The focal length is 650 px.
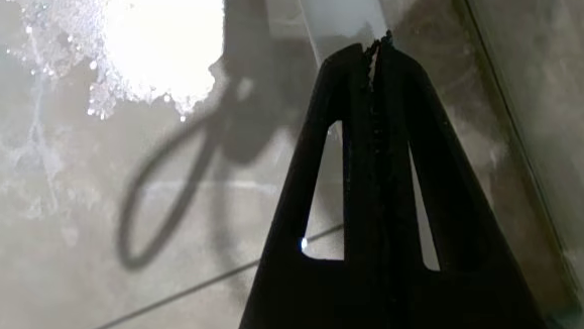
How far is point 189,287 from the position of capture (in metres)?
0.295

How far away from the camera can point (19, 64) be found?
10.22 inches

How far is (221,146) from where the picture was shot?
0.895ft

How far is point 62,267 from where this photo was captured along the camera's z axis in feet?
0.954

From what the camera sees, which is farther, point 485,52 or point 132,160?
point 132,160

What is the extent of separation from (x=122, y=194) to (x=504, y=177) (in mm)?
155

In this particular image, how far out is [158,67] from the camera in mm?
261

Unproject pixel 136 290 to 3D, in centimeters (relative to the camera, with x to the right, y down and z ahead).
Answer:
(-6.9, 5.5, 29.5)

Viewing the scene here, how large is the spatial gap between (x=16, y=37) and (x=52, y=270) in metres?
0.102

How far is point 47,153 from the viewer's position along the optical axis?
0.273 metres

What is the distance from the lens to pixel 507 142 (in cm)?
23.2

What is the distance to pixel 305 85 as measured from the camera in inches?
10.38

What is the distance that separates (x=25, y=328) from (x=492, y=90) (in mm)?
226

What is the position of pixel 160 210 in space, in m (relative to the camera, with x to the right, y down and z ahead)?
(-0.056, 0.019, 0.282)

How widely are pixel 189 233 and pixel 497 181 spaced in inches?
5.14

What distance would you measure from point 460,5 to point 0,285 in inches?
8.91

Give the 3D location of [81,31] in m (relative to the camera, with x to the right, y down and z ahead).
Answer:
(-0.084, -0.053, 0.256)

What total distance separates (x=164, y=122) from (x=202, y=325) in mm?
96

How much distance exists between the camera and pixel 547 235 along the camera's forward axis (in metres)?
0.243
